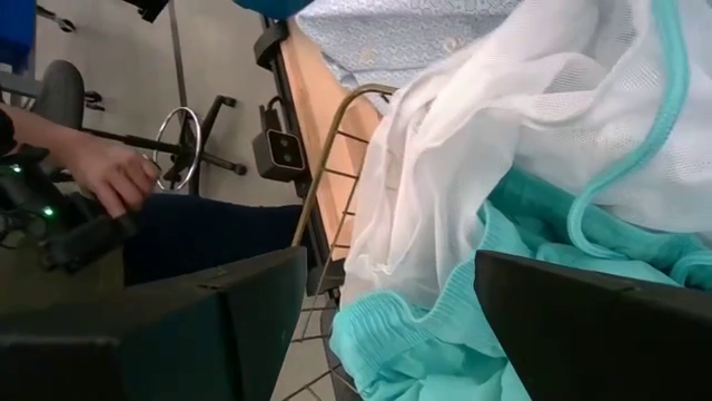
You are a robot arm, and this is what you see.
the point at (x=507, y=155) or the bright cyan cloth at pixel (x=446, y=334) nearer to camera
the point at (x=507, y=155)
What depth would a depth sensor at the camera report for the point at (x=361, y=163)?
14.2 in
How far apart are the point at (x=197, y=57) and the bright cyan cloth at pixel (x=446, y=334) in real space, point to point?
94.4 in
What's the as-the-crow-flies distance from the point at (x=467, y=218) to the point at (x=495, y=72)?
2.6 in
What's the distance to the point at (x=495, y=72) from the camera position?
6.2 in
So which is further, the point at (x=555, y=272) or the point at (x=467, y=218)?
the point at (x=467, y=218)
